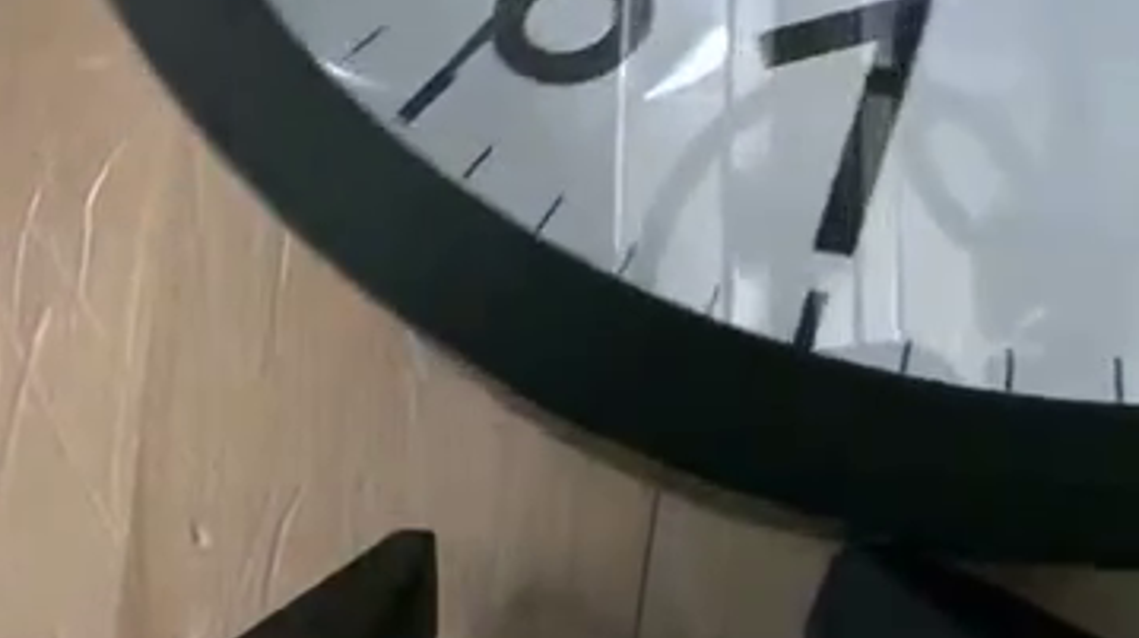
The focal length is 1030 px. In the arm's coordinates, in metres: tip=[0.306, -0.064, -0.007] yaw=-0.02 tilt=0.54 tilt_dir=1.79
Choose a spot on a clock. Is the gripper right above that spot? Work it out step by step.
Clock: pixel (848, 223)
Spot straight below the gripper: (641, 580)
Offset right in the picture ≈ 0.024 m
Offset up in the picture ≈ 0.040 m
Picture right, in the arm's axes = (cos(yaw), sin(yaw)) = (cos(-0.02), sin(-0.02)) = (1.000, -0.020)
Picture up, in the arm's axes = (-sin(yaw), cos(yaw)) = (0.020, 1.000)
Move = offset right × picture right + offset up × picture up = 0.024 × (1.000, -0.020) + 0.040 × (0.020, 1.000) = (0.025, 0.040) m
New position = tip + move = (0.306, -0.064) + (0.025, 0.040) = (0.331, -0.024) m
Distance to move = √(0.025² + 0.040²) = 0.047 m
Lined up (within 0.02 m)? 0.047 ≥ 0.02, so no
